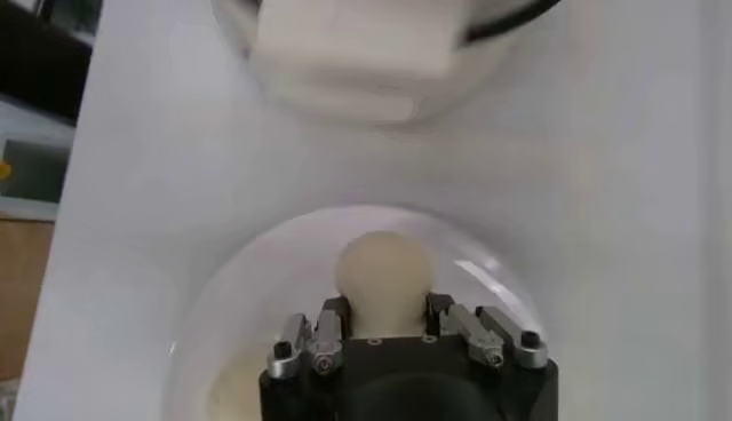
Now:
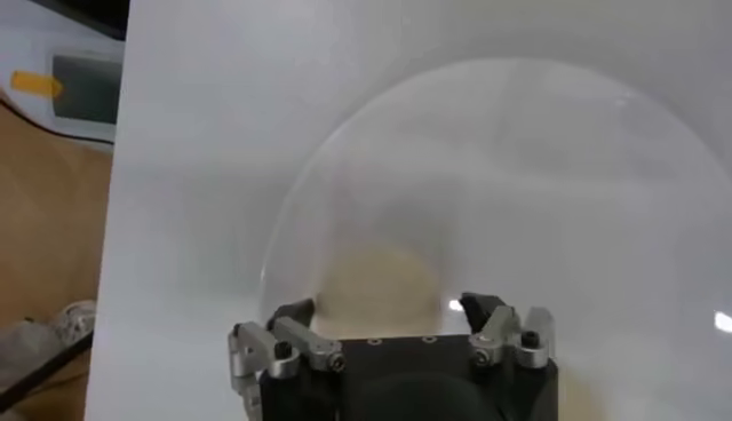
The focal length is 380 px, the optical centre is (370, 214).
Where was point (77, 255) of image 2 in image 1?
[7, 332]
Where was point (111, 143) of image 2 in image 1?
[56, 221]
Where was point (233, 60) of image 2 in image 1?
[147, 198]
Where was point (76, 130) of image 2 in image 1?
[20, 209]
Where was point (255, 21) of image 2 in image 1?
[166, 169]
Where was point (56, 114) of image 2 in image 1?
[4, 195]
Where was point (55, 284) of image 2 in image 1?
out of view
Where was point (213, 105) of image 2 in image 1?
[128, 234]
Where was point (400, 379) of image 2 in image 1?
on the gripper
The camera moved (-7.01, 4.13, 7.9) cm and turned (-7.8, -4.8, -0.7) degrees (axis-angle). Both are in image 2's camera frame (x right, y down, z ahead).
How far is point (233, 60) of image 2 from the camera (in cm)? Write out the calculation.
Match in image 1: (147, 198)
Lens distortion: small
With the camera's turn undone = (147, 198) rotated by (7.8, 4.8, 0.7) degrees = (185, 145)
Shift in y = 145 - 60 = 85 px
Pixels from centre = 145 - 214 = -69 px
Depth = (focal length * move down - pixels from centre * move ahead) / shift = (380 * 4.13 - (-69) * 7.9) / 85 = (1569.4 - (-545.1)) / 85 = 2114.5 / 85 = 24.9 cm
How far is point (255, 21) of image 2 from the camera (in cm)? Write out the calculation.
Match in image 1: (166, 169)
Lens distortion: small
With the camera's turn undone = (166, 169) rotated by (7.8, 4.8, 0.7) degrees = (202, 116)
Shift in y = 116 - 21 = 95 px
Pixels from centre = 116 - 214 = -98 px
Depth = (focal length * move down - pixels from centre * move ahead) / shift = (380 * 4.13 - (-98) * 7.9) / 95 = (1569.4 - (-774.2)) / 95 = 2343.6 / 95 = 24.7 cm
